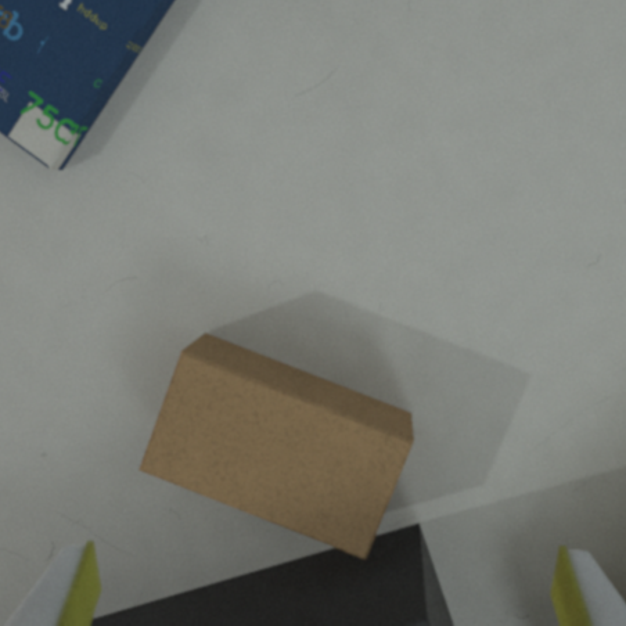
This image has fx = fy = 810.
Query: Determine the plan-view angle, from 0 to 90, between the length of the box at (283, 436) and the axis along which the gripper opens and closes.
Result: 20°
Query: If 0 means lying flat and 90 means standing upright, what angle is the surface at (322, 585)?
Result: 90°
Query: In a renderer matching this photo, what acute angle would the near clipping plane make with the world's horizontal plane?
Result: 10°
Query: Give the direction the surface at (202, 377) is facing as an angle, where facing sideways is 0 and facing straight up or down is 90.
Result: 90°
